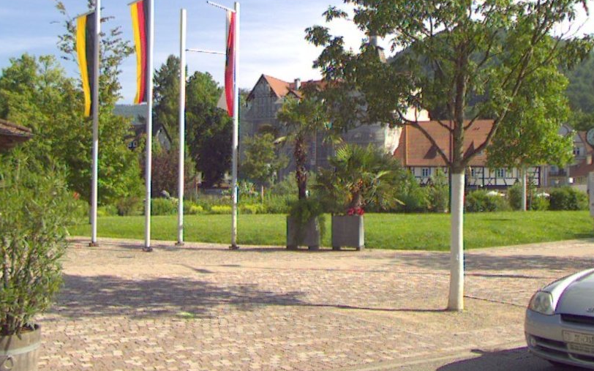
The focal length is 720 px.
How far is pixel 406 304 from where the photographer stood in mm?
10258

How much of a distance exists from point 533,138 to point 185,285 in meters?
30.7

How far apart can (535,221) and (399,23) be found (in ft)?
60.3

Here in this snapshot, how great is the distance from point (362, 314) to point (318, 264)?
542 cm

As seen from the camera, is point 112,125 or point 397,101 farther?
point 112,125

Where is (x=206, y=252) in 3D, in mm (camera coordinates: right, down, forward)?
(-2202, 1553, 17218)

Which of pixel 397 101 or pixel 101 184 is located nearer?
pixel 397 101

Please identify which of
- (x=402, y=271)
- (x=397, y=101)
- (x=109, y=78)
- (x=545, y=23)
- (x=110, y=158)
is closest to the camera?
(x=545, y=23)

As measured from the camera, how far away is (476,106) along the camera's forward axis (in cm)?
1001

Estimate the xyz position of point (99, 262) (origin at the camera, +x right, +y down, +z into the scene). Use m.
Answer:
(-3.89, 1.46, 13.95)

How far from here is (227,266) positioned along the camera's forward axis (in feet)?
45.6

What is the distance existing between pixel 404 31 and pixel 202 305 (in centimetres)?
491

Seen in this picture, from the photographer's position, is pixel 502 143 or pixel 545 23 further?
pixel 502 143

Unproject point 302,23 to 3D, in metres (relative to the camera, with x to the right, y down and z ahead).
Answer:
(0.06, -2.35, 10.97)

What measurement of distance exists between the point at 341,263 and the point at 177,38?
10496 mm

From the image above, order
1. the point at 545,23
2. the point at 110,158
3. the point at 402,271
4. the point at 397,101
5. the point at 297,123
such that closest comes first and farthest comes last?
1. the point at 545,23
2. the point at 397,101
3. the point at 402,271
4. the point at 297,123
5. the point at 110,158

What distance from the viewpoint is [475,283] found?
1267 centimetres

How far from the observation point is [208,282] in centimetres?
1167

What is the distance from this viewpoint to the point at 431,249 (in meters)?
19.0

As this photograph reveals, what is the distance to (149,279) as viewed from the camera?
38.6ft

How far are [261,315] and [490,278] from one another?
586 cm

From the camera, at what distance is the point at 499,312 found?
9963 mm

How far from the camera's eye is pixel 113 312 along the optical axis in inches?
350
